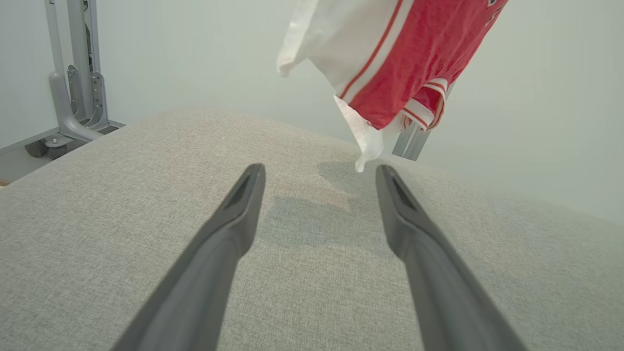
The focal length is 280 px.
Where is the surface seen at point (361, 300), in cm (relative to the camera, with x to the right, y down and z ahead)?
(4.3, 10.9, 24.7)

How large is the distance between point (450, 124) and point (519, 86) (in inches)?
7.50

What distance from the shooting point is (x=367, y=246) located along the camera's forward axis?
0.969ft

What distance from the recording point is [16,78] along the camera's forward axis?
0.654 metres

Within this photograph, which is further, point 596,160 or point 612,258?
point 596,160

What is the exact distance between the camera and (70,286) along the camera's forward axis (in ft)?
0.663

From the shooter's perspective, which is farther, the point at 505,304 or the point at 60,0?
the point at 60,0

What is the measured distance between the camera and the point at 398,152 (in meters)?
0.850

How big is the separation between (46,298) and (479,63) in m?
0.874

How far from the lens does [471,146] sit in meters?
0.801

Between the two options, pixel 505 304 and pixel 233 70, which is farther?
pixel 233 70

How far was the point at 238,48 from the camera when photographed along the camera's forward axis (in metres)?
0.766

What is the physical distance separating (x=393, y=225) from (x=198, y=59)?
2.878ft

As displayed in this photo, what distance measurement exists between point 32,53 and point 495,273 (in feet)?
3.595

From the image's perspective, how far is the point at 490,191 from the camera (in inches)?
19.19

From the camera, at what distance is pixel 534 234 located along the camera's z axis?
0.389 meters

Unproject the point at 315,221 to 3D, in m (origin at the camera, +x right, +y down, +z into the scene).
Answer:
(0.004, 0.051, 0.308)

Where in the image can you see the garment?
[419, 38]
